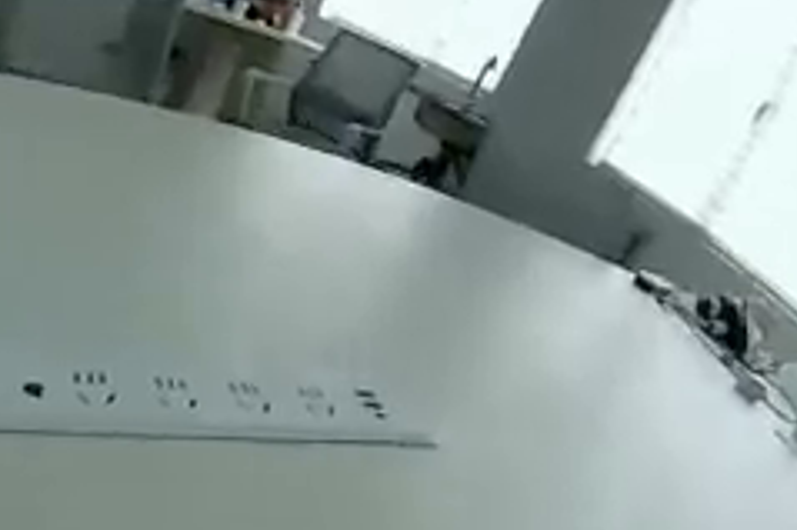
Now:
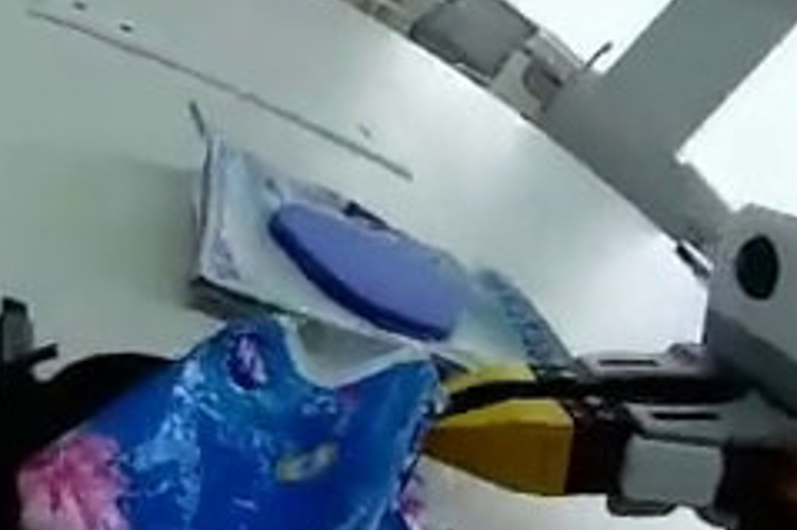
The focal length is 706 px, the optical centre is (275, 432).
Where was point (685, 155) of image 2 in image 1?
[598, 155]
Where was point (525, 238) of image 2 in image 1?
[558, 439]
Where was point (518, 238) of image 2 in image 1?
[553, 445]
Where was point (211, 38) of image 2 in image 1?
[146, 324]
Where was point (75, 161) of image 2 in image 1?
out of view
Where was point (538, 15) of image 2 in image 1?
[412, 44]
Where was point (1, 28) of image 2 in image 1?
out of view
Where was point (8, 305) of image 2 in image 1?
out of view
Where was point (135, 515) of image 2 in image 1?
out of view
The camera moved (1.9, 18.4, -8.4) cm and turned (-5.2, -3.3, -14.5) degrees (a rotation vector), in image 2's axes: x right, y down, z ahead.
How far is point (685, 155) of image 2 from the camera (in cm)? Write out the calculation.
Same point in image 1: (598, 155)
Lens distortion: too large to triangulate
Depth ≈ 234.9 cm
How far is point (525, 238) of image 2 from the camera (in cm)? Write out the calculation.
Same point in image 1: (558, 439)
Lens distortion: too large to triangulate
Depth ≈ 56.3 cm
